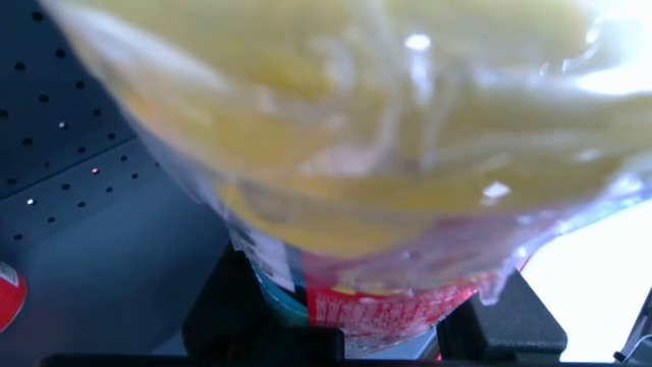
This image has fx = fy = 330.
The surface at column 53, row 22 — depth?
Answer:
approx. 22.7 centimetres
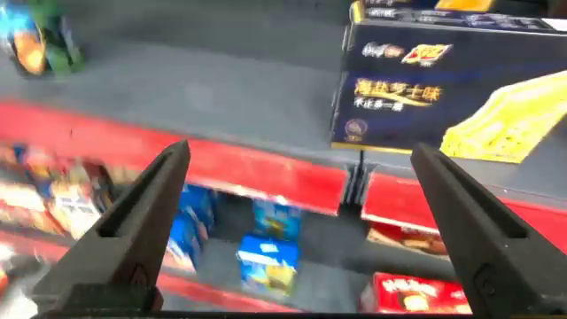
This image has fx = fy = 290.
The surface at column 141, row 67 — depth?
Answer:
approx. 32.7 centimetres
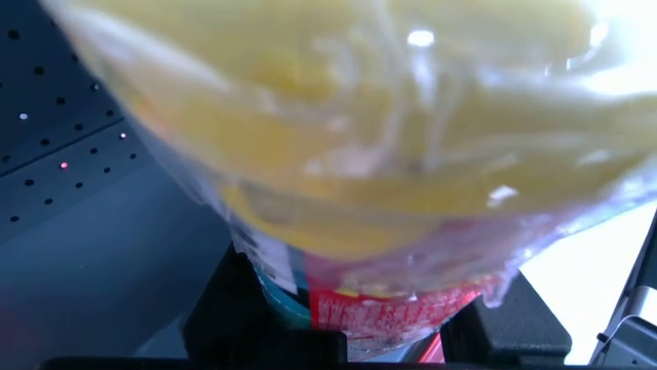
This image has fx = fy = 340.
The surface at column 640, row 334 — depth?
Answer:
approx. 37.3 centimetres
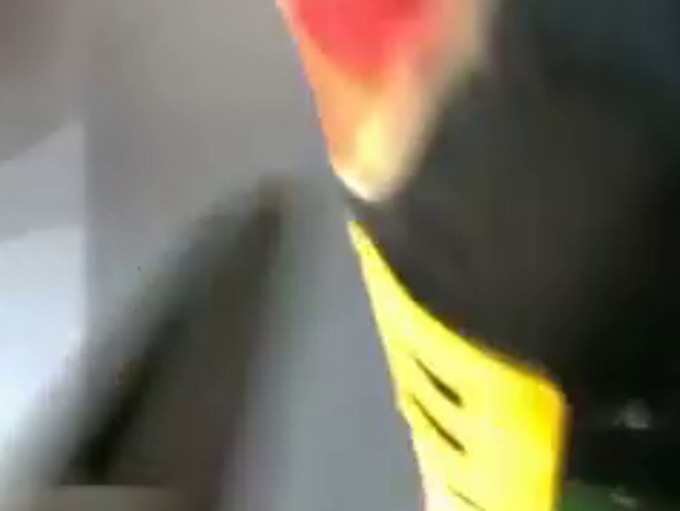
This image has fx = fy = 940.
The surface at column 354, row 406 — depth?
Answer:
approx. 21.8 centimetres
